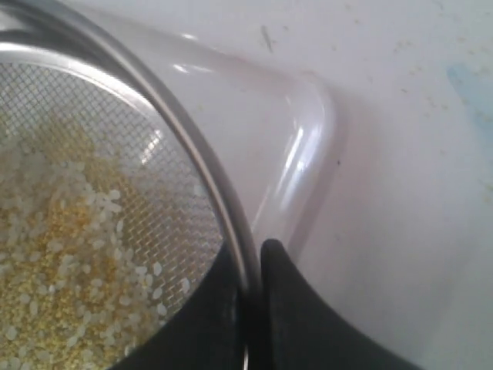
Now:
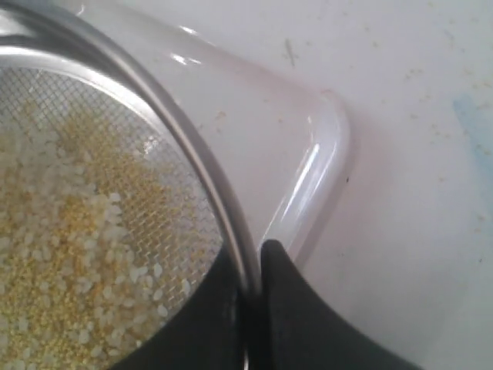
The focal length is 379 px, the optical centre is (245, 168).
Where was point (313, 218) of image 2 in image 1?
[303, 209]
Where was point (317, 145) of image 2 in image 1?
[301, 130]
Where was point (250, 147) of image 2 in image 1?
[232, 139]
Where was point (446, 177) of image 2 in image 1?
[446, 153]
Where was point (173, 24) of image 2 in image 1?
[148, 21]
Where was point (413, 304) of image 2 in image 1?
[420, 296]
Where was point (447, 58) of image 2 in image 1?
[436, 24]
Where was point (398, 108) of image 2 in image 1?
[386, 83]
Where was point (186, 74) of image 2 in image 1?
[163, 70]
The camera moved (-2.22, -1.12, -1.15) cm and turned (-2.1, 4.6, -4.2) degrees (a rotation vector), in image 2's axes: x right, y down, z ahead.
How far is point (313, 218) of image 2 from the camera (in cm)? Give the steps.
Same point in image 1: (303, 209)
Lens distortion: small
Without the rotation = (303, 209) rotated by (2.1, -4.6, 4.2) degrees = (269, 198)
Parallax in x = 269 - 313 = -44 px
Pixels from centre = 269 - 245 = 24 px
Depth = (focal length · move right - pixels from centre · move ahead) / parallax = (379 · (-2.22) - 24 · (-1.15)) / (-44) = (-841.38 - (-27.6)) / (-44) = -813.78 / (-44) = 18.5 cm
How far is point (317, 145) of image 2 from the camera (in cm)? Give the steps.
Same point in image 1: (301, 130)
Lens distortion: small
Without the rotation = (301, 130) rotated by (2.1, -4.6, 4.2) degrees = (274, 119)
Parallax in x = 274 - 317 = -43 px
Pixels from centre = 274 - 245 = 29 px
Depth = (focal length · move right - pixels from centre · move ahead) / parallax = (379 · (-2.22) - 29 · (-1.15)) / (-43) = (-841.38 - (-33.35)) / (-43) = -808.03 / (-43) = 18.8 cm
